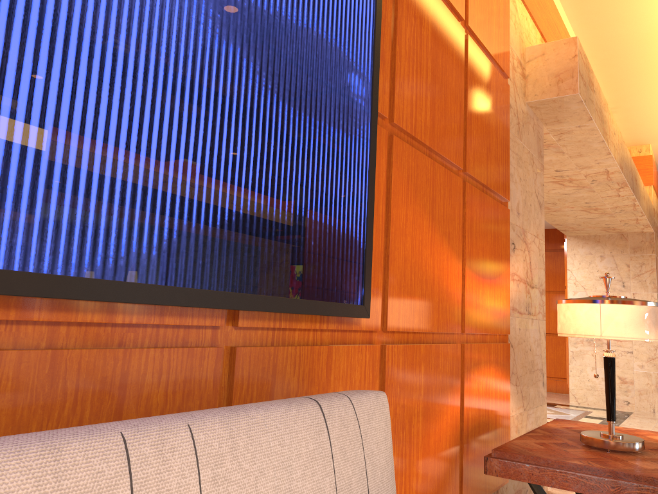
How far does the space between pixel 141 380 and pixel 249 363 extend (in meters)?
0.34

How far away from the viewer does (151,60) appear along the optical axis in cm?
118

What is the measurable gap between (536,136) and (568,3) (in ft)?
6.20

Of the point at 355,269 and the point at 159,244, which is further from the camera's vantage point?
the point at 355,269

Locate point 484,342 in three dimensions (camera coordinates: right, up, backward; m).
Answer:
(0.83, -0.63, -3.04)

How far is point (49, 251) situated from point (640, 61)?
7.03 meters

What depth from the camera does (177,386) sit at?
4.14 feet

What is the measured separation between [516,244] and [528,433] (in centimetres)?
128

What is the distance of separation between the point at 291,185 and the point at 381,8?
88 centimetres

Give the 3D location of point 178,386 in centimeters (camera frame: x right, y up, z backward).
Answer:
(-33, -36, -126)

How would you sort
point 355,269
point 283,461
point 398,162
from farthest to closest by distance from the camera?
point 398,162 → point 355,269 → point 283,461

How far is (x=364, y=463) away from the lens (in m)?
1.34

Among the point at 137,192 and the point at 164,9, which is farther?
the point at 164,9

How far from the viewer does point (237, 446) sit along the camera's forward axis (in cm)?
104

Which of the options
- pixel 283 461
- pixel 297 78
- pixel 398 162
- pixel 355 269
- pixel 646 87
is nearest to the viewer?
pixel 283 461

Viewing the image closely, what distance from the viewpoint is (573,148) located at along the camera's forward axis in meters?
5.09

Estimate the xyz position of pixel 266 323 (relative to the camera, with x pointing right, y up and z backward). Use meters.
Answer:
(-0.17, -0.27, -1.53)

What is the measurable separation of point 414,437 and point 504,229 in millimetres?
1545

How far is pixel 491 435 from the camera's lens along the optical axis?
299 centimetres

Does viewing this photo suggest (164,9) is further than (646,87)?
No

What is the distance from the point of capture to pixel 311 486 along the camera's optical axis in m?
1.17

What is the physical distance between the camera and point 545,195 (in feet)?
22.6

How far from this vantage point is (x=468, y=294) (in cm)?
280
